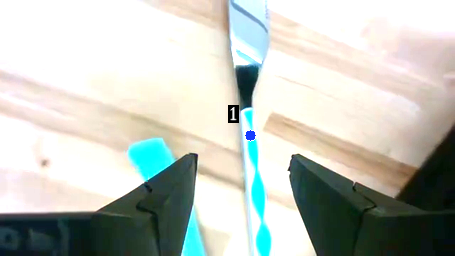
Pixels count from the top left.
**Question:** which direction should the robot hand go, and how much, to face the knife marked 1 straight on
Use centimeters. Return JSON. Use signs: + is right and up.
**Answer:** {"right_cm": 0.2, "up_cm": 0.8}

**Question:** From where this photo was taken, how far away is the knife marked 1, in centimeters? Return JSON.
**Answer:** {"result_cm": 12.4}

